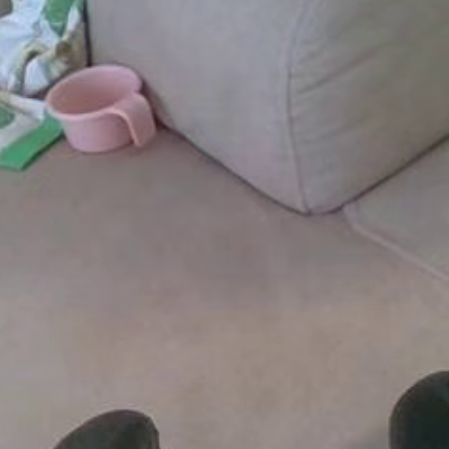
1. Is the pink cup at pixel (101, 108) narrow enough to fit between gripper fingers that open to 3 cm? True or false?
False.
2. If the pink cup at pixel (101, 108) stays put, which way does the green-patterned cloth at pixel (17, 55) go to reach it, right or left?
Right.
